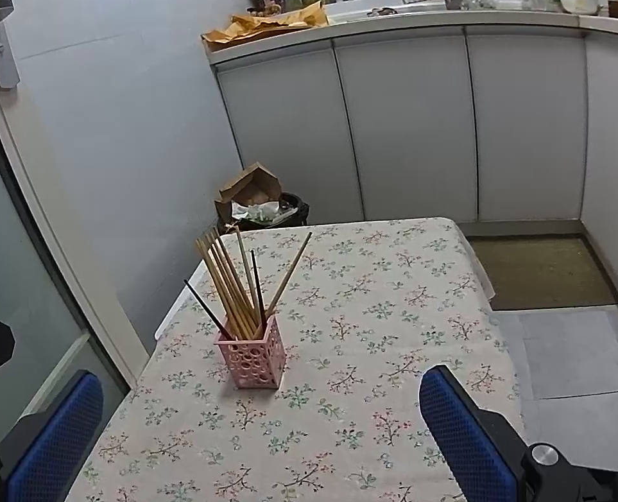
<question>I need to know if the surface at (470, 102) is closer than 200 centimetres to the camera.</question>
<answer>Yes.</answer>
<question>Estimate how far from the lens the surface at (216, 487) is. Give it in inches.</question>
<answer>16.7 inches.</answer>
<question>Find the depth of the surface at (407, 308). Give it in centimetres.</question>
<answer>66.3 centimetres.</answer>
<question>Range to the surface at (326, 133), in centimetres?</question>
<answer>124.2 centimetres.</answer>
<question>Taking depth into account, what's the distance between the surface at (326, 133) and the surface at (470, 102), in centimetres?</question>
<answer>47.4 centimetres.</answer>
